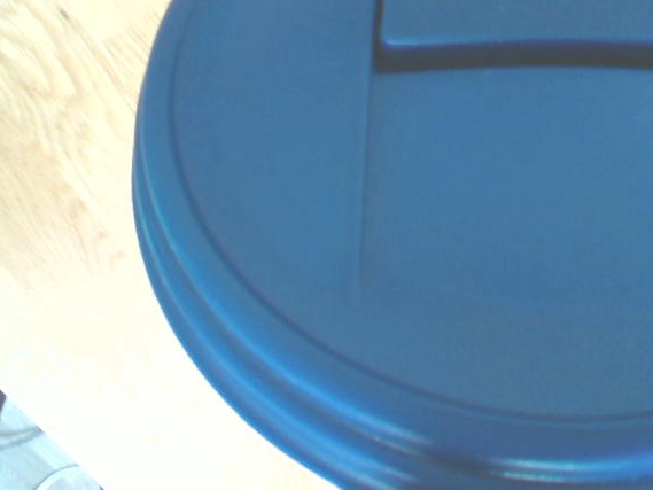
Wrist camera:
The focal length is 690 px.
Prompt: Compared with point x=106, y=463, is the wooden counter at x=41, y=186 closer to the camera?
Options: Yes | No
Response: Yes

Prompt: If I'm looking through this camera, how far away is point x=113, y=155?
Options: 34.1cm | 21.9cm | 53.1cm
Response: 34.1cm

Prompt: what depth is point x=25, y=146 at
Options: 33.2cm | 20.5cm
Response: 33.2cm

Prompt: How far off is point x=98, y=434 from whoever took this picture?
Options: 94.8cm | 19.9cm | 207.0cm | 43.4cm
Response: 43.4cm

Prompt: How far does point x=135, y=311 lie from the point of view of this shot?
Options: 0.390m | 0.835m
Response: 0.390m

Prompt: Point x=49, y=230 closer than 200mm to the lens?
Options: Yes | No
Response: No

